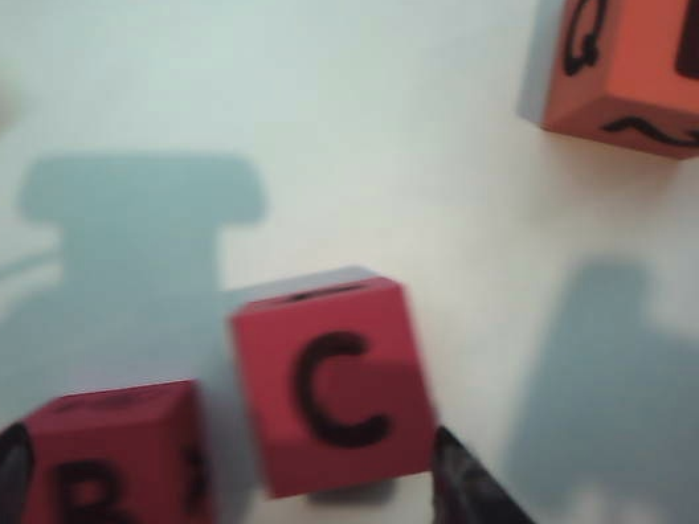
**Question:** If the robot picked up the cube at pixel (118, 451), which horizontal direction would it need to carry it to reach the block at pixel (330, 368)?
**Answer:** Right

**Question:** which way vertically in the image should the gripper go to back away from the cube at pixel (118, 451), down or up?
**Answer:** Up

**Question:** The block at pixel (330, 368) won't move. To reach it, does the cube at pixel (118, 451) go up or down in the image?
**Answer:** Up

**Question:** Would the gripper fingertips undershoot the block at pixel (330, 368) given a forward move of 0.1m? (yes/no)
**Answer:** No

